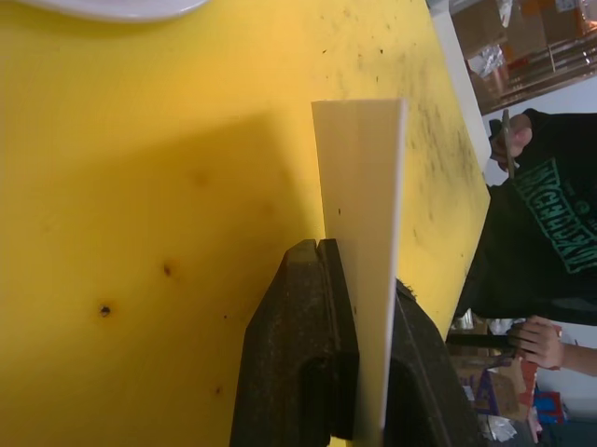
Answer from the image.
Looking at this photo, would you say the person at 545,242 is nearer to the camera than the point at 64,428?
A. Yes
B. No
B
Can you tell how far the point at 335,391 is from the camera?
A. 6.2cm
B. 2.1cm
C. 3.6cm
A
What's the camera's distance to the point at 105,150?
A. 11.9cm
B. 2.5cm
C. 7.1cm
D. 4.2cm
C
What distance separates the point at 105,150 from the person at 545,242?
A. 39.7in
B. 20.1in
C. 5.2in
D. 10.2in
A
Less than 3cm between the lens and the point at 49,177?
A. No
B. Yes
A
